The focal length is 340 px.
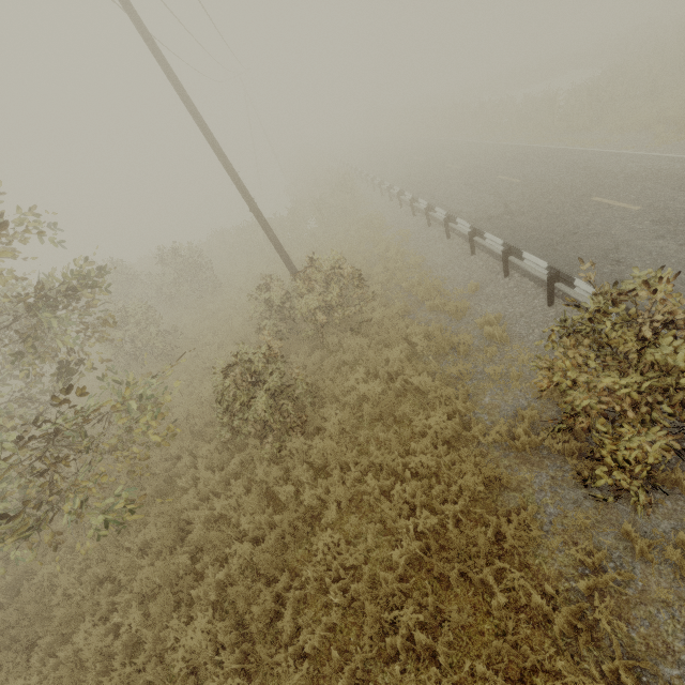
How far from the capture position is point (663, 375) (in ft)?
13.9

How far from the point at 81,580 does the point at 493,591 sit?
770 centimetres

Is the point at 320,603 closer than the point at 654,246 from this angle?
Yes

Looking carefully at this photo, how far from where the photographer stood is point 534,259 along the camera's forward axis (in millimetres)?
8766

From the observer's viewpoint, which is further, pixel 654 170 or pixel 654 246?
pixel 654 170

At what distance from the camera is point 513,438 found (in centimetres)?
617

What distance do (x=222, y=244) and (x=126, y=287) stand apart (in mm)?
6498

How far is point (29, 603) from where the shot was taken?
696cm

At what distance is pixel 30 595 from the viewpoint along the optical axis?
691 centimetres

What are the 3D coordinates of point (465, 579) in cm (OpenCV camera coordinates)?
(177, 342, 494)

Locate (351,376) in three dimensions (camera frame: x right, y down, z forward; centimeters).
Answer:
(23, 86, 870)

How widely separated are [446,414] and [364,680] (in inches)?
160

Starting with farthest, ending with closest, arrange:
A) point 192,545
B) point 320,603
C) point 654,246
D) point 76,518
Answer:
point 654,246 > point 192,545 > point 76,518 > point 320,603

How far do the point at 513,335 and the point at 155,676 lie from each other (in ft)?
30.1

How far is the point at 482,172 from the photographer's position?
57.2 ft

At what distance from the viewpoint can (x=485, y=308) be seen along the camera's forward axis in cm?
928

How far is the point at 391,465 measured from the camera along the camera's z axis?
21.4ft

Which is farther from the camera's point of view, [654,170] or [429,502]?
[654,170]

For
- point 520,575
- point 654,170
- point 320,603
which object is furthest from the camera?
point 654,170

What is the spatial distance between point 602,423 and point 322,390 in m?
6.00
